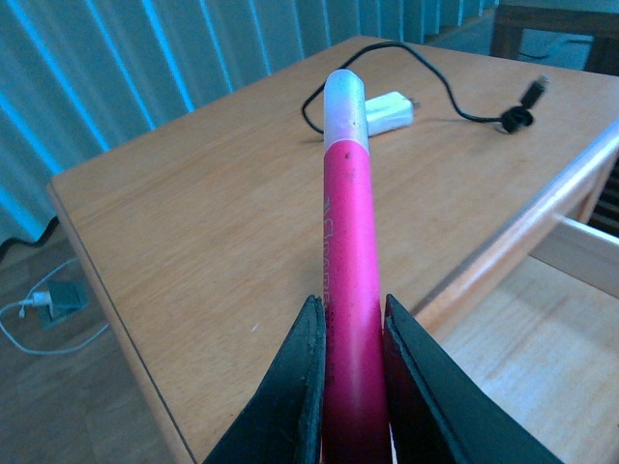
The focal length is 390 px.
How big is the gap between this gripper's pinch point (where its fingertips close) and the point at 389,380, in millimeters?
24

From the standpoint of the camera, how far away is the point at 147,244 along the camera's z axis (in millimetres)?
324

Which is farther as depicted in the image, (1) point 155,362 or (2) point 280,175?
(2) point 280,175

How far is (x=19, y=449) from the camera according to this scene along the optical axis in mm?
781

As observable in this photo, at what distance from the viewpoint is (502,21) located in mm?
784

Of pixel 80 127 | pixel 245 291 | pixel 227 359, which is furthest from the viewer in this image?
pixel 80 127

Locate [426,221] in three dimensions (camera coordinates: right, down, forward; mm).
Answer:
(83, -11, 274)

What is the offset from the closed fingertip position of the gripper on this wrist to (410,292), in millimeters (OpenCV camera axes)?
(50, 15, 130)

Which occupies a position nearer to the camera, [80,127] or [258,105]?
[258,105]

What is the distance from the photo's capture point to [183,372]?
22.6 centimetres

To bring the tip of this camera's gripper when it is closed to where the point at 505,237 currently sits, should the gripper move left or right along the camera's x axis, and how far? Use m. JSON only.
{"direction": "right", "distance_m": 0.120}

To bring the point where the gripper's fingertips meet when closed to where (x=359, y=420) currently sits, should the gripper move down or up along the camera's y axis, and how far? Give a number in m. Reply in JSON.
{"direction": "down", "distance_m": 0.019}

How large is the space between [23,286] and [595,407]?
4.605ft

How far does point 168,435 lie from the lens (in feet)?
0.666

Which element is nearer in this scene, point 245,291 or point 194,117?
point 245,291

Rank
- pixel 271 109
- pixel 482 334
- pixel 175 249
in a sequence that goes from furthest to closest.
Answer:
pixel 271 109
pixel 482 334
pixel 175 249

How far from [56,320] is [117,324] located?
0.952 meters

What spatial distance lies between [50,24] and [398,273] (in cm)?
132.0

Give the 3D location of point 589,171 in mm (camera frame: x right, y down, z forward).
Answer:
(218, -51, 298)

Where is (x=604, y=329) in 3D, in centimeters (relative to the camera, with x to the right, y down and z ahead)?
(30.8, 9.6, 39.7)

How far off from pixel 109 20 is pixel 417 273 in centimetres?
134.4

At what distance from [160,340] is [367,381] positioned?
199 millimetres

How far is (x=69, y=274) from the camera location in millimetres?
1174

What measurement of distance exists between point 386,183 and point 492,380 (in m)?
0.232

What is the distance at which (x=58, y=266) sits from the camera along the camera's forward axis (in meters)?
1.216

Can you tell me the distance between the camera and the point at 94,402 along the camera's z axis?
0.828 metres

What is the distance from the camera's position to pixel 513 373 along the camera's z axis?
1.255 ft
